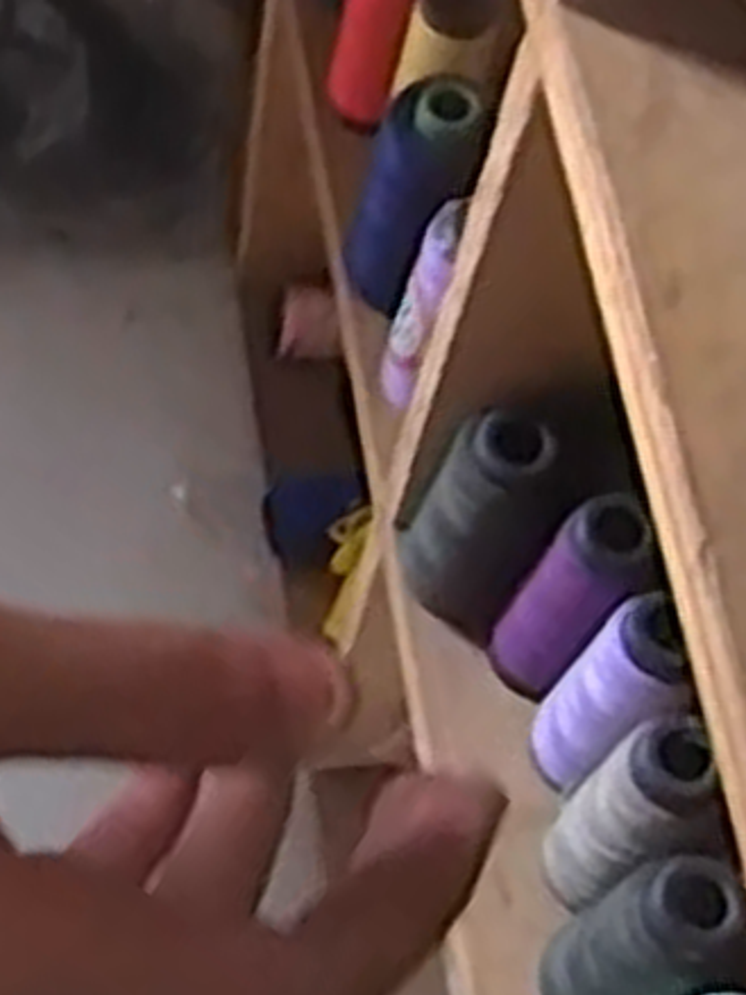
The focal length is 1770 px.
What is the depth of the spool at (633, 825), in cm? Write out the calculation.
Edge pixels: (542, 847), (718, 775)
Real span ≈ 6.8 cm
Span in the image = √((718 - 542)² + (847 - 775)²) = 190 px
Depth = focal length × real span / span in the image = 1770 × 6.8 / 190 = 63.3 cm
